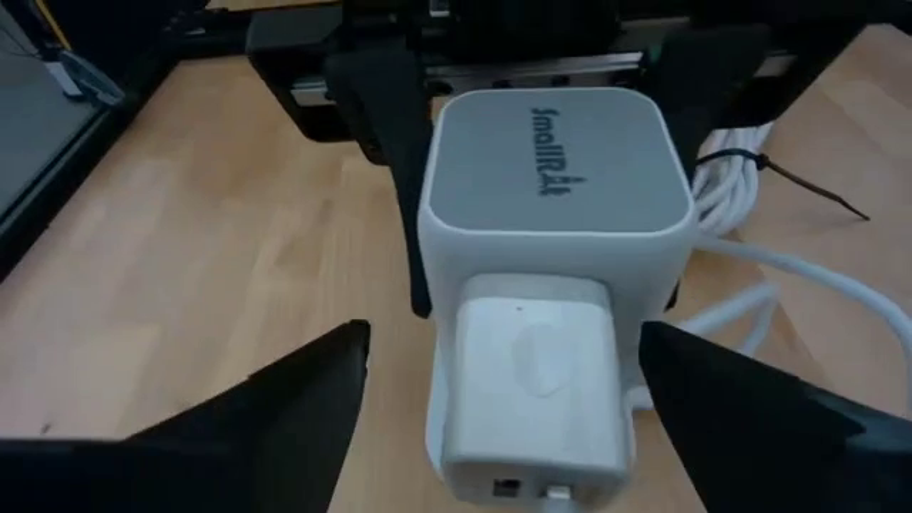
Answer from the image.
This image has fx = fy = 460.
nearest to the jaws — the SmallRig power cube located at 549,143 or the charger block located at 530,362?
the charger block
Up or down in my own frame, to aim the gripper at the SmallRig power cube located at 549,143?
up
